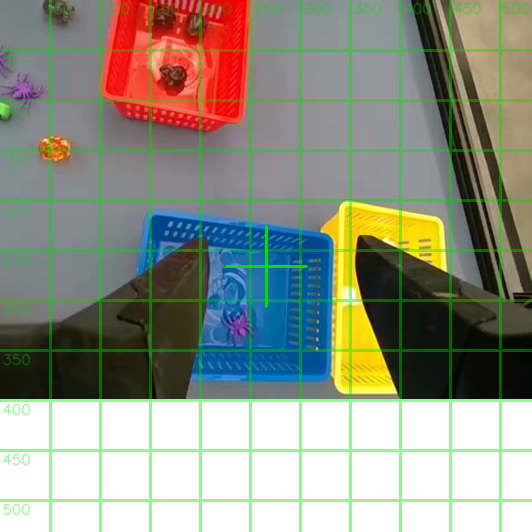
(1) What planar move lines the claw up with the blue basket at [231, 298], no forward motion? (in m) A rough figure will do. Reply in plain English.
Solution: To point right at the blue basket at [231, 298], I need to shift 0.02 m to the left and 0.14 m down.
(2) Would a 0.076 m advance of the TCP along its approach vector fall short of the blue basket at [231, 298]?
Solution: Yes.
